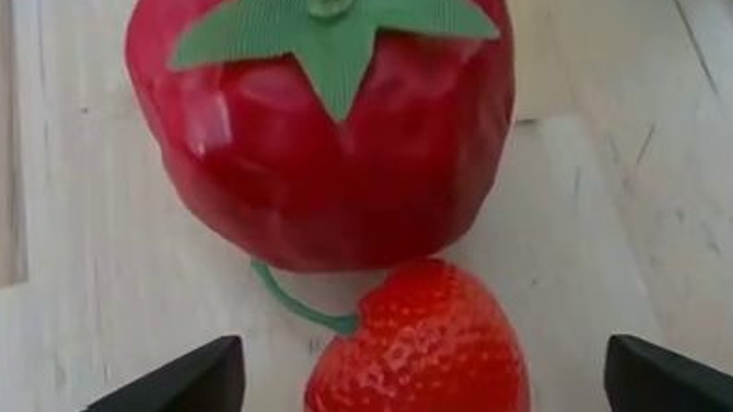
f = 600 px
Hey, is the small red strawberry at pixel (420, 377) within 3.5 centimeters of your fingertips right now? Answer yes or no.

Yes.

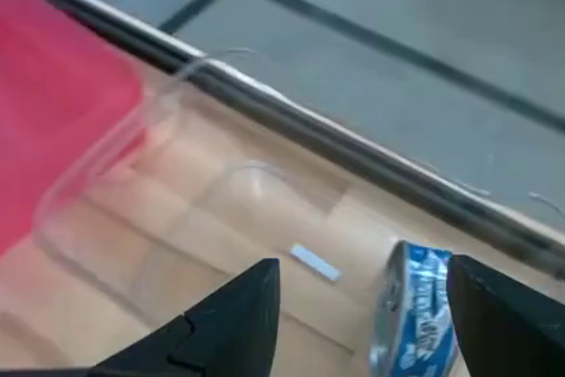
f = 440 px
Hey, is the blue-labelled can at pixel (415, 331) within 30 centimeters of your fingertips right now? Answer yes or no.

Yes.

